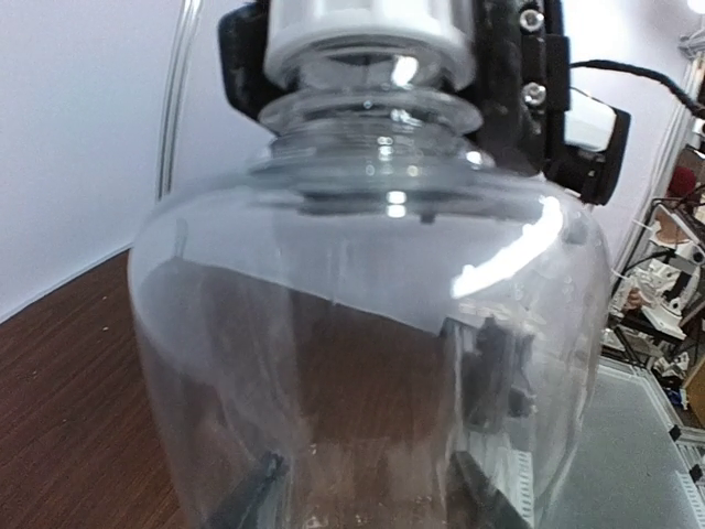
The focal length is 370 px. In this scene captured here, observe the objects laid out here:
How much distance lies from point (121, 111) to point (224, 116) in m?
0.219

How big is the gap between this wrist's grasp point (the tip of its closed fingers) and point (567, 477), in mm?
500

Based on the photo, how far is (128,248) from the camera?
2.241 feet

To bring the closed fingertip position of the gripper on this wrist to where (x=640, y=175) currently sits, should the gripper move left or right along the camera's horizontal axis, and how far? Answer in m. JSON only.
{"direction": "right", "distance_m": 0.540}

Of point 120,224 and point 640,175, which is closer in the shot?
point 640,175

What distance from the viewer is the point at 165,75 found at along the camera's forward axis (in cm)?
64.4

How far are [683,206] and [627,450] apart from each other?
46.0 centimetres

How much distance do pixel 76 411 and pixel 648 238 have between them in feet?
3.193

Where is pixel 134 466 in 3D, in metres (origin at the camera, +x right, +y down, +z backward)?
(-0.240, 0.202, -0.306)

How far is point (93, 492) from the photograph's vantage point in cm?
26.1

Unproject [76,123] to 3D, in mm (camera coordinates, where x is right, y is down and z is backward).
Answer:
(-489, -259, -469)

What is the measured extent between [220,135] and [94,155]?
274 mm

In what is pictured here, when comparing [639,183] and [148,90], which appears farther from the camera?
[148,90]

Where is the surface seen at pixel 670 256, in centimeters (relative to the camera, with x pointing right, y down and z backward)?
(65.1, -4.1, -59.5)

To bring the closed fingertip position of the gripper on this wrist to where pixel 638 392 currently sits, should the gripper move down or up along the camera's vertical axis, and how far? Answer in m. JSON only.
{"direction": "down", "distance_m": 0.213}

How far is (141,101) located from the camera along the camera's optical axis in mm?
608

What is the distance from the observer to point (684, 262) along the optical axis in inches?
23.41

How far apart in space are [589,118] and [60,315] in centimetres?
75.1

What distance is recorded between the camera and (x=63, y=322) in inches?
17.44

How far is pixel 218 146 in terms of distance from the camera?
72.7cm

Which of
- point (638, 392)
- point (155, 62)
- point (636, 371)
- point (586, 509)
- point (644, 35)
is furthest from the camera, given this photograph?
point (636, 371)

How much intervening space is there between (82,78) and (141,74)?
0.508ft

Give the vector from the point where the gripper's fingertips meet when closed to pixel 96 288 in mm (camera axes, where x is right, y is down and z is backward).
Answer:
(-470, -31, -448)

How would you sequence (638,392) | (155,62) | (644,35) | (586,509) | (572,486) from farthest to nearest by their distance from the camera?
(638,392) > (155,62) > (644,35) > (572,486) > (586,509)

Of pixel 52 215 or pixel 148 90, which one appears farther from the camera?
pixel 148 90

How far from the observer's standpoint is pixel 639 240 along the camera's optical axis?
594 mm

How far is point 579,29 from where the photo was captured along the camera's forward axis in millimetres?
490
